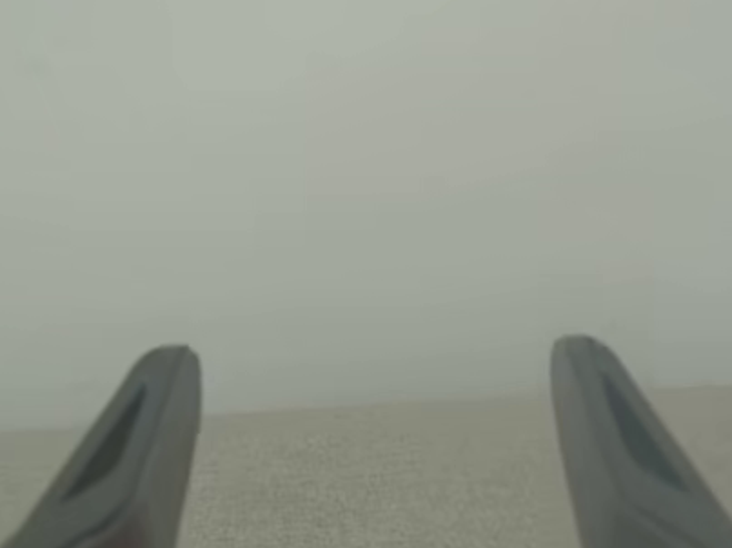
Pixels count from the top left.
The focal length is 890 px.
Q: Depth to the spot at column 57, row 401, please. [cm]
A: 64.3 cm
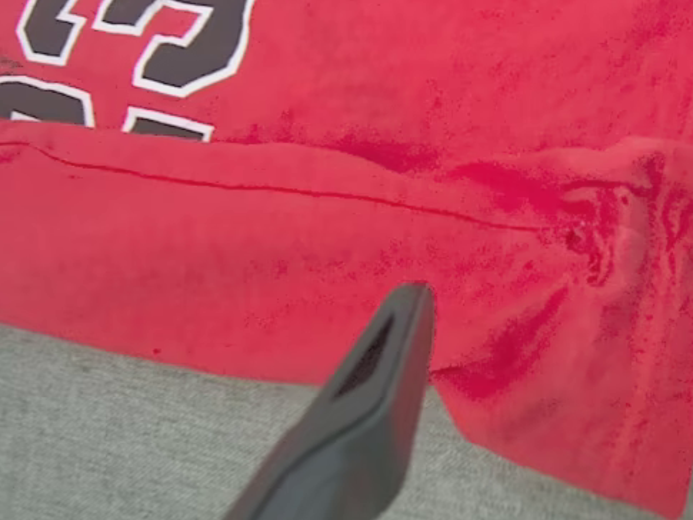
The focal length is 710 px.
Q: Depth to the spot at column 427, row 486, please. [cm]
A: 16.5 cm
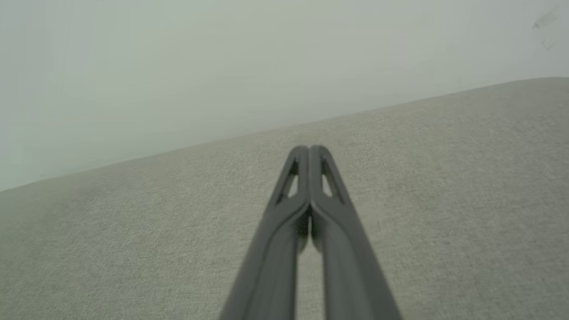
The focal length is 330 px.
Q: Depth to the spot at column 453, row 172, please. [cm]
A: 29.1 cm
